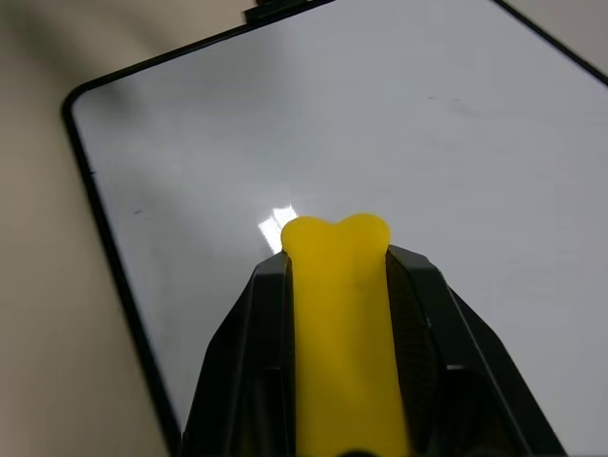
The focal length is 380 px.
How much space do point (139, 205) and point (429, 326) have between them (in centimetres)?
10.4

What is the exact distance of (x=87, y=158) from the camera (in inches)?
5.46

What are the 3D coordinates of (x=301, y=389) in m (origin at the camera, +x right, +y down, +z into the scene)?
(-0.001, 0.033, 0.078)

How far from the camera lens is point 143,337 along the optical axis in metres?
0.11

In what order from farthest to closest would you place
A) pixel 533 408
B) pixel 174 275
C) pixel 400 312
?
pixel 174 275
pixel 400 312
pixel 533 408

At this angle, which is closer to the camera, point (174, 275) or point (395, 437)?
point (395, 437)

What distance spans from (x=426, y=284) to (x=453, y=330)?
1.2 centimetres

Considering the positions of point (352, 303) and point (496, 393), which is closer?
point (496, 393)

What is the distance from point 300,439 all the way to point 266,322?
0.03 meters

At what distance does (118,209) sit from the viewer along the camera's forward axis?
129 mm

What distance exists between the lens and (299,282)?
92 millimetres

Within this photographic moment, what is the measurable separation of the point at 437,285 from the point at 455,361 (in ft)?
0.06

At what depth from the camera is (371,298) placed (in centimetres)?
9.0

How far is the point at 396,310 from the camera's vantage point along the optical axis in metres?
0.08

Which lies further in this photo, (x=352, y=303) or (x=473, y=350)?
(x=352, y=303)

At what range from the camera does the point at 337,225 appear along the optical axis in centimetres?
10.1

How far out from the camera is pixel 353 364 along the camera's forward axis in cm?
8.1

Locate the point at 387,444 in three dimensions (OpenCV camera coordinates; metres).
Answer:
(0.016, 0.041, 0.072)

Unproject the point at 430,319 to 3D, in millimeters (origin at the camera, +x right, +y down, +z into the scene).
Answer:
(22, 16, 67)

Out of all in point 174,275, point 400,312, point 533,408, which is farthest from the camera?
point 174,275

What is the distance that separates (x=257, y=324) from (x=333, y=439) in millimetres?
27

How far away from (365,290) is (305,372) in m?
0.02

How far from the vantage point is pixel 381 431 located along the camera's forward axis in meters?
0.07
